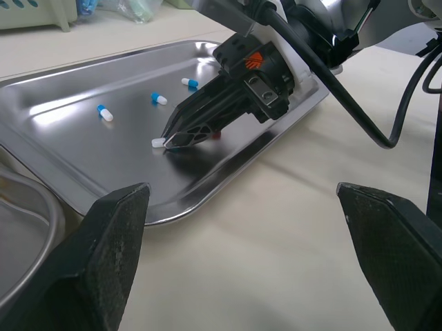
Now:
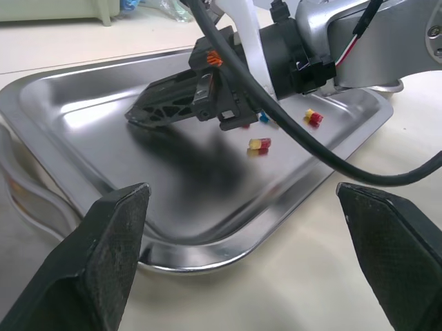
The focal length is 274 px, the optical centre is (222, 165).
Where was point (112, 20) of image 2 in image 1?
[70, 25]
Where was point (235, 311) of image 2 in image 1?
[194, 257]
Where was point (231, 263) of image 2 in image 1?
[183, 216]
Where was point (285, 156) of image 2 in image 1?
[239, 135]
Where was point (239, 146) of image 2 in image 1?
hidden
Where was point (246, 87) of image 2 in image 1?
moved
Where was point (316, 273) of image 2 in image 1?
[262, 224]
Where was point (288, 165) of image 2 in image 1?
[241, 143]
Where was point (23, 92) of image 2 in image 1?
out of view
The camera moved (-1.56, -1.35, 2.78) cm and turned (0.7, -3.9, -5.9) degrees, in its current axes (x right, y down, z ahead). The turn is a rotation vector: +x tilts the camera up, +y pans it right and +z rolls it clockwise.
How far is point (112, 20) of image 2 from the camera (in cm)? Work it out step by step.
Same point in image 1: (70, 25)
Lens distortion: small
With the camera's turn undone = (70, 25) rotated by (-0.7, 3.9, 5.9) degrees = (109, 20)
Disparity in x = 109 - 112 = -3 px, too small to triangulate
Depth ≈ 43.1 cm
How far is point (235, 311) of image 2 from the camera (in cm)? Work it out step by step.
Same point in image 1: (194, 257)
Lens distortion: small
With the camera's turn undone = (194, 257) rotated by (-0.7, 3.9, 5.9) degrees = (203, 258)
Disparity in y = 258 - 311 = -53 px
Pixels from centre = 258 - 165 = 93 px
Depth = (focal length · move down - pixels from centre · move ahead) / disparity = (274 · (-1.35) - 93 · 2.78) / (-53) = (-369.9 - 258.54) / (-53) = -628.44 / (-53) = 11.9 cm
